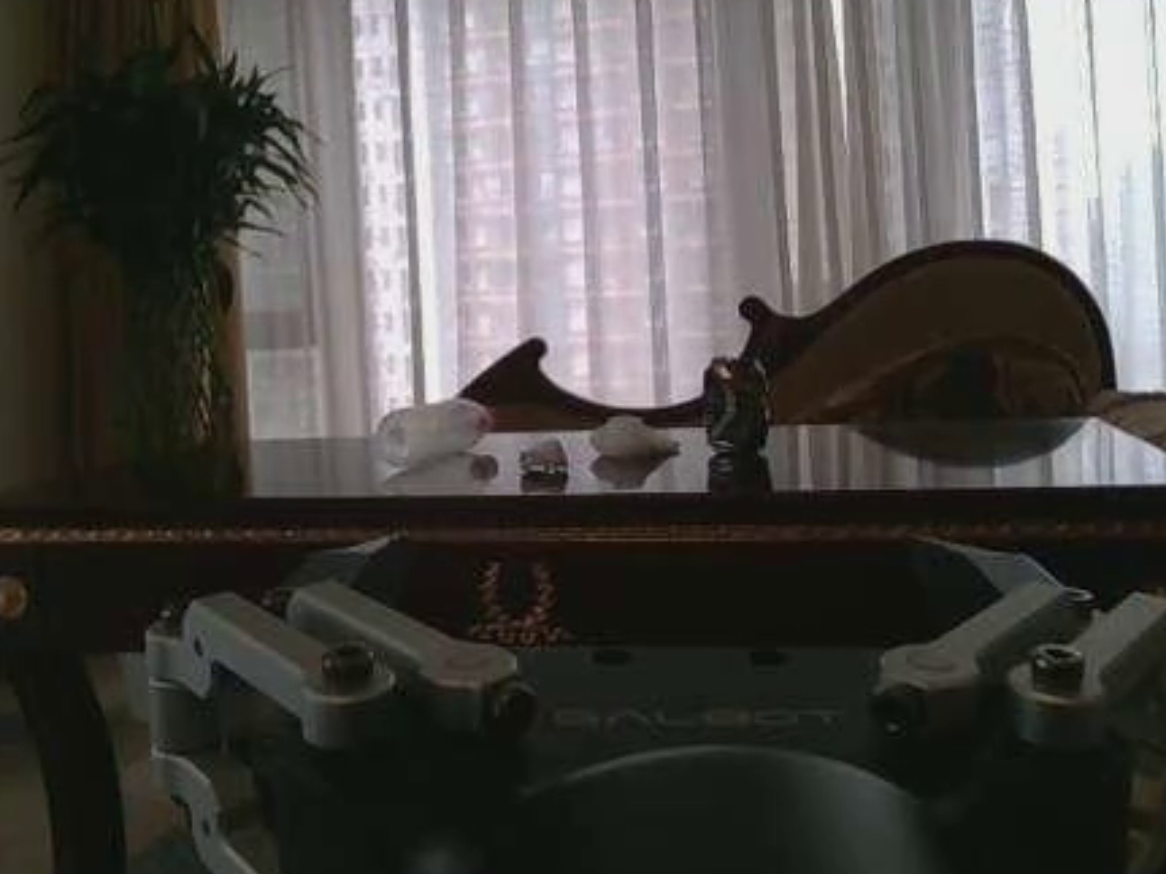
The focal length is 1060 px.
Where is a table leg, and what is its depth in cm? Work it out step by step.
Location: (63, 713)
Edges: (49, 805), (118, 794)
Apparent size = sqrt((118 - 49)^2 + (805 - 794)^2) = 70 px
Physical size: about 6.8 cm
Depth = focal length * physical size / apparent size = 1060 * 6.8 / 70 = 103.0 cm
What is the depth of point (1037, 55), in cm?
300.6
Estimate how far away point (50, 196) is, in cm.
333.4
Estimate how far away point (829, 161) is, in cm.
310.1
